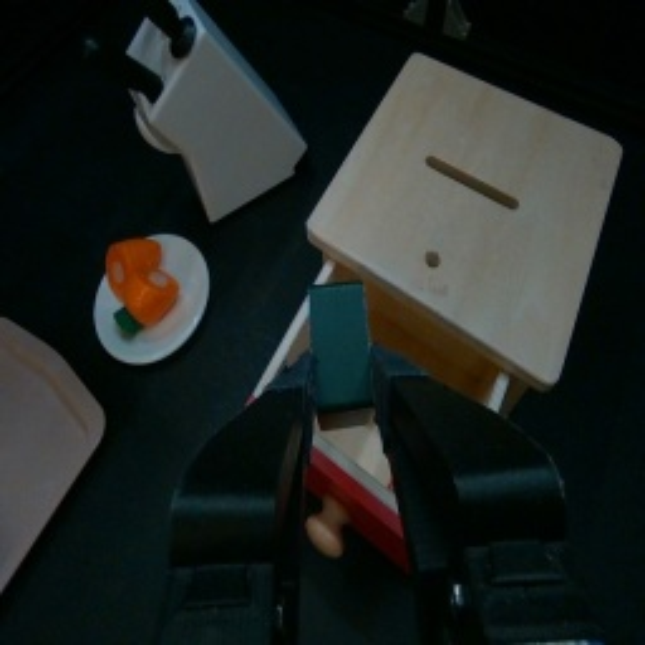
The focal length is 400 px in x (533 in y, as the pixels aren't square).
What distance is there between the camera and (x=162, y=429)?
1.007ft

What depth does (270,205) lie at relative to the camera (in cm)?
39.1

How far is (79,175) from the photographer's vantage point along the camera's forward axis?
1.394ft

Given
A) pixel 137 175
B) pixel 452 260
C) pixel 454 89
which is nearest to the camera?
pixel 452 260

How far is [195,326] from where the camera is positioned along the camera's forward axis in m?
0.332

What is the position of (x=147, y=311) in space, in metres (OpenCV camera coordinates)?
(-0.145, -0.006, 0.323)

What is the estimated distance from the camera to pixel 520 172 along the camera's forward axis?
0.807ft

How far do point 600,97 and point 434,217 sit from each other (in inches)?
12.81

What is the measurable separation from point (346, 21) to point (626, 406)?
45.2 cm

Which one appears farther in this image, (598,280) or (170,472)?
(598,280)

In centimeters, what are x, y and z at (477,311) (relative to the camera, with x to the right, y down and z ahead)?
(8.1, -0.4, 21.0)

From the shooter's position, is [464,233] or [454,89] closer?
[464,233]

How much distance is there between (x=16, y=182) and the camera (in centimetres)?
42.6

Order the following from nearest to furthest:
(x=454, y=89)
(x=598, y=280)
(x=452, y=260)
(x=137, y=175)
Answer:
(x=452, y=260), (x=454, y=89), (x=598, y=280), (x=137, y=175)

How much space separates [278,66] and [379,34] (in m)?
0.131

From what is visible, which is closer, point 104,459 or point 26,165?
point 104,459

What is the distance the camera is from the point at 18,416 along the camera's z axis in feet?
1.036

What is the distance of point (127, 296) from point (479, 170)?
0.276 meters

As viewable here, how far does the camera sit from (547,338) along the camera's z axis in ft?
0.662

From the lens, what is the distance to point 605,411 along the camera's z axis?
0.306 metres

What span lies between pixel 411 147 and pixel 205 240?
0.210 metres

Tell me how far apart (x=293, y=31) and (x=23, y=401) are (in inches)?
16.99

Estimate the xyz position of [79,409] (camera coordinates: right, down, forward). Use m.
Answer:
(-0.196, 0.053, 0.313)
